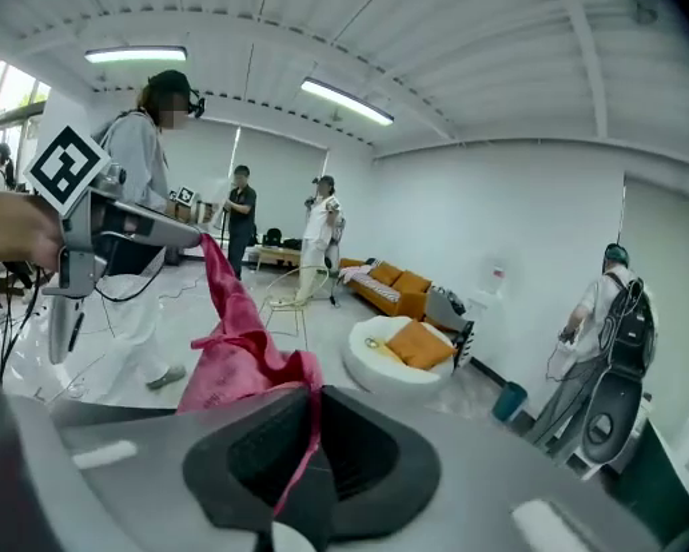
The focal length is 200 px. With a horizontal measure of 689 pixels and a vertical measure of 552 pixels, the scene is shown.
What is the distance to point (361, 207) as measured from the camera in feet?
14.356

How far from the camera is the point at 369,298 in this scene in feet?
10.314

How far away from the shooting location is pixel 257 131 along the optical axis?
3059 millimetres

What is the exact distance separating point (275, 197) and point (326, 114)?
175.7 cm

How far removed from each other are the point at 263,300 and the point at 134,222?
8.391 feet

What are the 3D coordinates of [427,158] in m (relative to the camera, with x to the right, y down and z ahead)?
(1.427, -1.952, 3.079)

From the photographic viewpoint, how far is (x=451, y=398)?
155.8 centimetres

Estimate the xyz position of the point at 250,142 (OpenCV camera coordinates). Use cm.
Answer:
(-163.6, -247.0, 307.4)

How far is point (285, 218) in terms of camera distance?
3.862 metres

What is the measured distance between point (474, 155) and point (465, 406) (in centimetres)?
301.7

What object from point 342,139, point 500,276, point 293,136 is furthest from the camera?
point 342,139

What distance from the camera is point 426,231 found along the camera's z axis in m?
3.086

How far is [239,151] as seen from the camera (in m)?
3.043

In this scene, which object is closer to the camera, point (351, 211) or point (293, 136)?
point (293, 136)

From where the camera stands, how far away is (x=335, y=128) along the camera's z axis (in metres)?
3.484

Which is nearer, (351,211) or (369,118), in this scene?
(369,118)

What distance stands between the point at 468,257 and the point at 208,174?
429.6 cm
